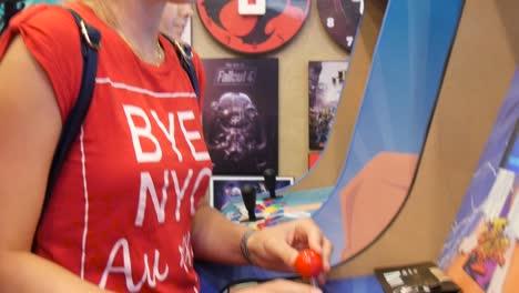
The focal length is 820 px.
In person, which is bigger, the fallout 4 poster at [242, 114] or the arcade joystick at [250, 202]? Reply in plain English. The fallout 4 poster, in real size.
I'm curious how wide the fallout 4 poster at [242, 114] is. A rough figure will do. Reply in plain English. Probably around 23 cm.
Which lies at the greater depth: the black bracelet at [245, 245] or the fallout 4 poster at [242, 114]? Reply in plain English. I'd go with the fallout 4 poster.
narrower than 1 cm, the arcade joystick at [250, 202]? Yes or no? No.
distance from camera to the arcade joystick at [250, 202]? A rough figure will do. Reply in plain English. Estimated at 159 cm.
